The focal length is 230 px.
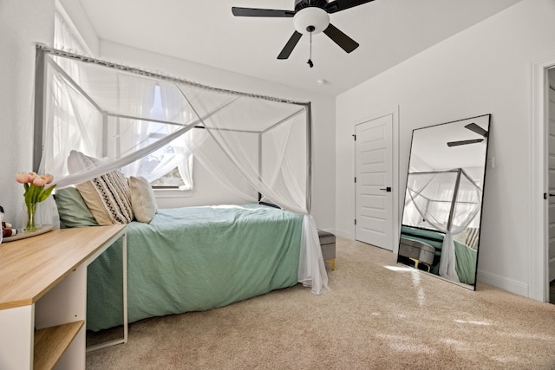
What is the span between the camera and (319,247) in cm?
222

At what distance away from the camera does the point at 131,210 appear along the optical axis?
6.17 feet

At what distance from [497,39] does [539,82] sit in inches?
25.1

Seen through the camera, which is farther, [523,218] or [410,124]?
[410,124]

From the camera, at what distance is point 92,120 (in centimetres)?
179

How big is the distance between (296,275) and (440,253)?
1.67m

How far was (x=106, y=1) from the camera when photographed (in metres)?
2.27

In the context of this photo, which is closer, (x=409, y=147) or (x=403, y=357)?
(x=403, y=357)

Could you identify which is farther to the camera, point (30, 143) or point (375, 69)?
point (375, 69)

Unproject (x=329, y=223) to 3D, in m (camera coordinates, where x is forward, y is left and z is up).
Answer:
(4.43, -1.00, -0.74)

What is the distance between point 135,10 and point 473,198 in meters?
3.98

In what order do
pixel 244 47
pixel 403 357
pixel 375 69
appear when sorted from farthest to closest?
pixel 375 69
pixel 244 47
pixel 403 357

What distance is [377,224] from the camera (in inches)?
144

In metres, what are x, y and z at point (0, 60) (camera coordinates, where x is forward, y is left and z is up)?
(1.25, 1.48, 0.67)

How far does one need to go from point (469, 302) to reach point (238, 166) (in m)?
2.30

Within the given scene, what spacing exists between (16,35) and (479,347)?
11.0ft

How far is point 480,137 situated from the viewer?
243 centimetres

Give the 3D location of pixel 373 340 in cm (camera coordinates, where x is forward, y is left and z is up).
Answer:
(152, -63, -101)

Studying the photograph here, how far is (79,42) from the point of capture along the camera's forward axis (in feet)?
7.63

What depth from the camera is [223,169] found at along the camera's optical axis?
2.07m

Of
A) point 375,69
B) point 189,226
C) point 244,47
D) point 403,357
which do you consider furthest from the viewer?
point 375,69

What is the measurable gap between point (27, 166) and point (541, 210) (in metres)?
3.97

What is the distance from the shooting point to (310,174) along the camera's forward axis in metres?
2.29
